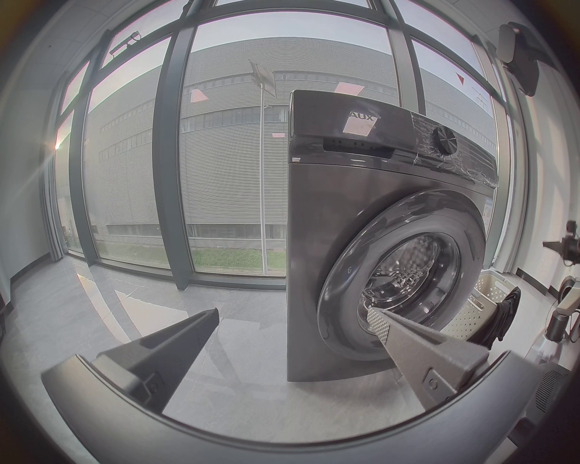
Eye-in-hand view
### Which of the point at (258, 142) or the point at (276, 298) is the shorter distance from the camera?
That would be the point at (258, 142).

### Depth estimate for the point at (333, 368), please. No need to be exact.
Roughly 41 cm.

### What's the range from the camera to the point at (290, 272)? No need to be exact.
The camera is 29 cm from the point at (290, 272).

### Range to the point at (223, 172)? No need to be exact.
It's about 85 cm away.

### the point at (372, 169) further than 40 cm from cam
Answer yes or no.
No

